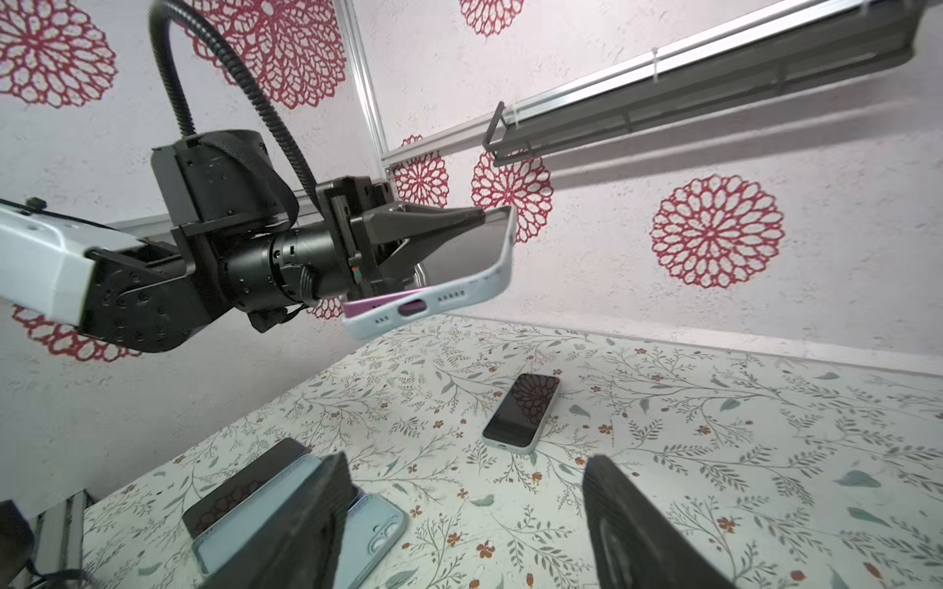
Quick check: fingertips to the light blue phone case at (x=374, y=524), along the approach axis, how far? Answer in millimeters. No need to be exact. About 155 mm
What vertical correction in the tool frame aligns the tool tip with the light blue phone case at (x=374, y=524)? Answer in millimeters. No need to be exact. Down 299 mm
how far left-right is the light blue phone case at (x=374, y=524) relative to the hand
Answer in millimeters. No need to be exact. Left 102 mm
